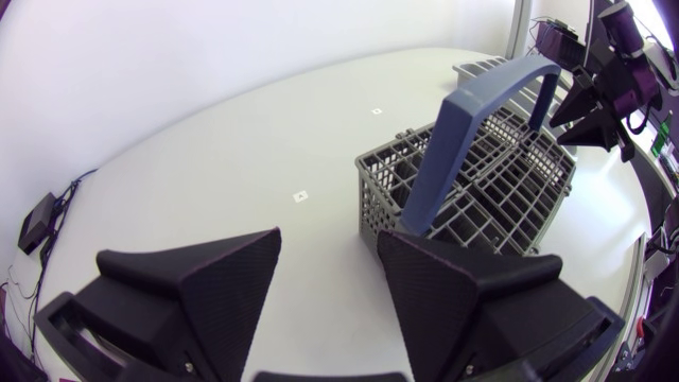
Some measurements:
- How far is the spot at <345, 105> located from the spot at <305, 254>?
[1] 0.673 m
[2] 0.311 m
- [2] 0.311 m
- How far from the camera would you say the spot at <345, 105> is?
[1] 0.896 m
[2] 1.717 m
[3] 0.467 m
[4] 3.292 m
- [3] 0.467 m
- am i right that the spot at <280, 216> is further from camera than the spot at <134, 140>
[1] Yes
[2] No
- [2] No
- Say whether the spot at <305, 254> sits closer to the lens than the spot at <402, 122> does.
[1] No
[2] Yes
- [2] Yes
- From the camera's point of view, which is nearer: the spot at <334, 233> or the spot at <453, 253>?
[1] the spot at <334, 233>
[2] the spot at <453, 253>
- [2] the spot at <453, 253>
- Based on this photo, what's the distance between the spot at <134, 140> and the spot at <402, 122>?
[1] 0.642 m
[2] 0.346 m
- [1] 0.642 m
